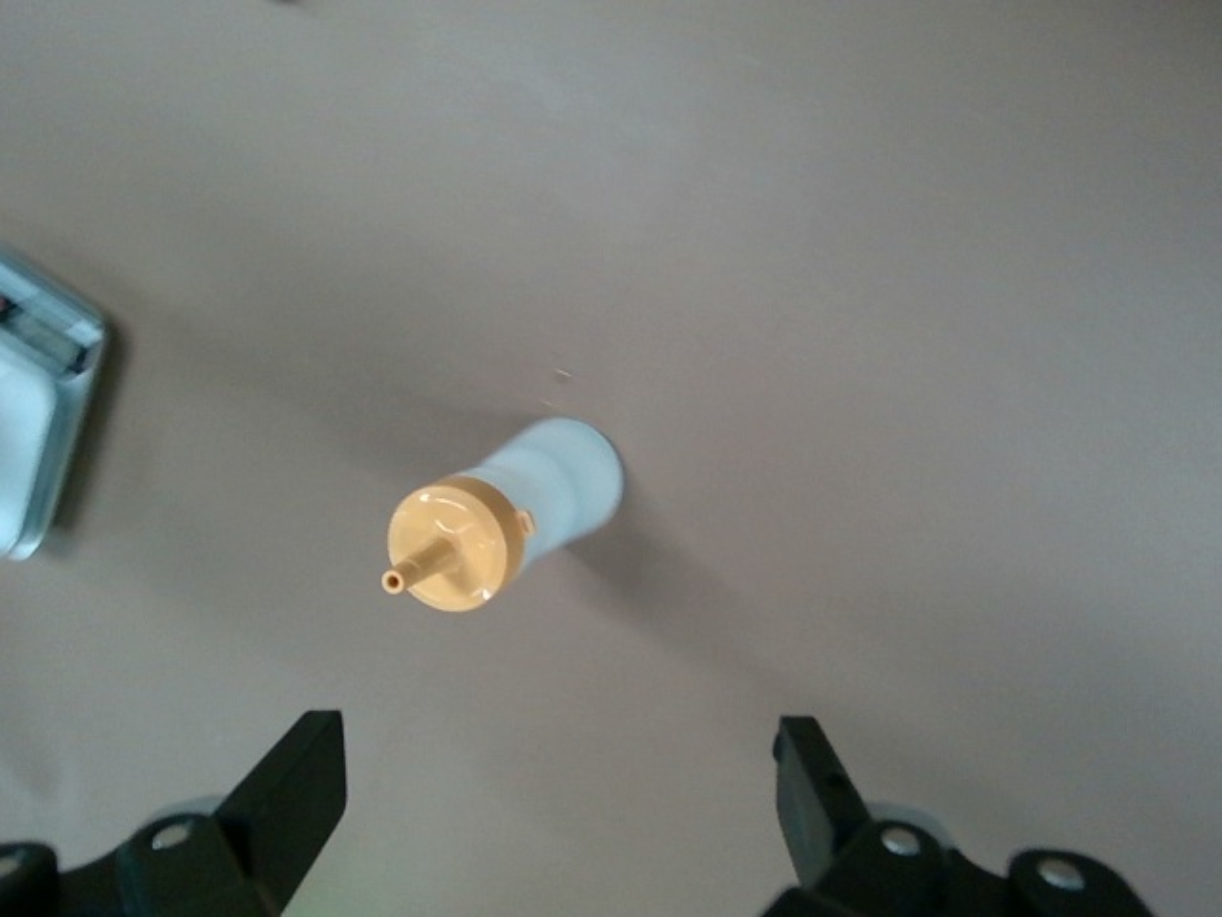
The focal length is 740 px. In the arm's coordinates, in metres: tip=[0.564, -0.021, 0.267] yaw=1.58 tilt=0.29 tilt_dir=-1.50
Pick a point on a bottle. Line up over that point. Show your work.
Bottle: at (478, 526)
Where the gripper would land: (728, 504)
Offset right in the picture ≈ -0.077 m
Offset up in the picture ≈ 0.018 m, ignoring height (the point only appears below the landing spot because of the viewpoint)
Picture right, in the arm's axes = (cos(yaw), sin(yaw)) = (cos(1.58), sin(1.58)) = (-0.009, 1.000)
Picture up, in the arm's axes = (-sin(yaw), cos(yaw)) = (-1.000, -0.009)
Move = offset right × picture right + offset up × picture up = -0.077 × (-0.009, 1.000) + 0.018 × (-1.000, -0.009) = (-0.017, -0.077) m
New position = tip + move = (0.564, -0.021) + (-0.017, -0.077) = (0.547, -0.098) m
Distance to move = √((-0.017)² + (-0.077)²) = 0.079 m
Lined up before the move (within 0.02 m)? 0.079 ≥ 0.02, so no
